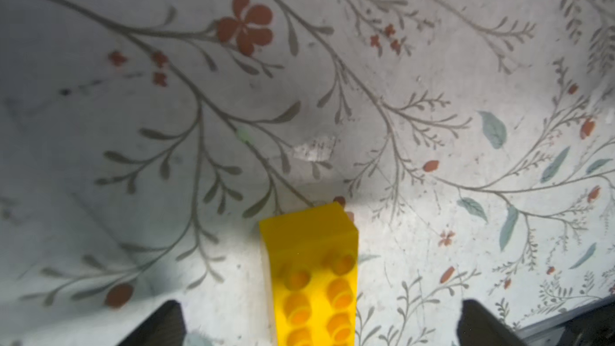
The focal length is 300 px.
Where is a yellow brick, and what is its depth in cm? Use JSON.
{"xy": [312, 295], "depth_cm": 10.1}
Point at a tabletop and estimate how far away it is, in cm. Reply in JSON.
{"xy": [444, 42], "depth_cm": 11.0}
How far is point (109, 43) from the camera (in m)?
0.074
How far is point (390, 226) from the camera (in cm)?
13.2
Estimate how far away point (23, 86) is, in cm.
7.0
